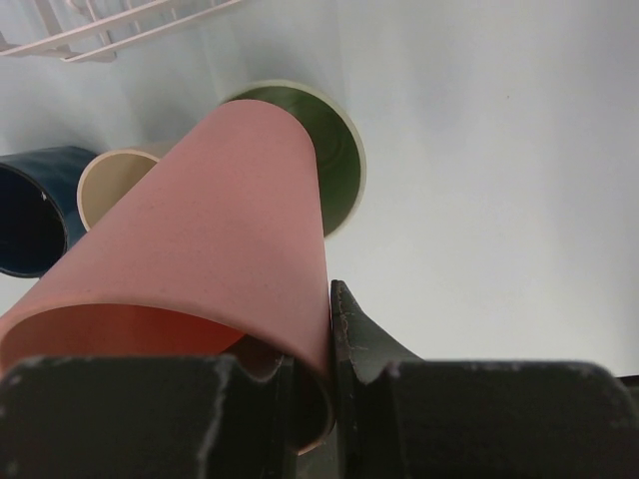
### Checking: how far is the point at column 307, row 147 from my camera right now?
I'd estimate 7.0 inches.

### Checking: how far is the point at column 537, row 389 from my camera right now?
I'd estimate 1.3 inches.

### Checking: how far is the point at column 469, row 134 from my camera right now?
I'd estimate 12.0 inches.

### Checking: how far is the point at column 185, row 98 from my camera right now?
I'd estimate 12.3 inches.

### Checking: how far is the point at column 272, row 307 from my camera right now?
I'd estimate 3.3 inches.

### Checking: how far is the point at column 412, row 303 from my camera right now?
I'd estimate 14.5 inches.

